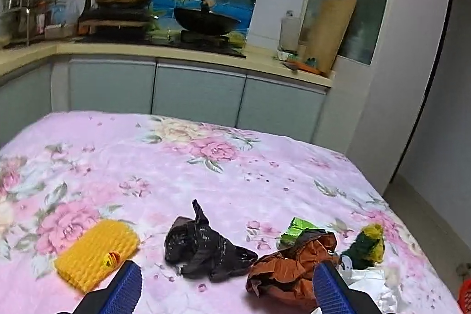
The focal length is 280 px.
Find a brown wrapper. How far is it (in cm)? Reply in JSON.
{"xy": [293, 270], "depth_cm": 20.2}
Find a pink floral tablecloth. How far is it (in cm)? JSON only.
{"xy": [180, 174], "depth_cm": 37.8}
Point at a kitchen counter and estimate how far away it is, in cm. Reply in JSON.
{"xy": [153, 50], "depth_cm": 94.3}
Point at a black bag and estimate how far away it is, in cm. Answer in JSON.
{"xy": [203, 247], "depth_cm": 22.4}
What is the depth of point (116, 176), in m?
0.34
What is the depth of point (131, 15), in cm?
95.9
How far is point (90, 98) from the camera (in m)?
1.00
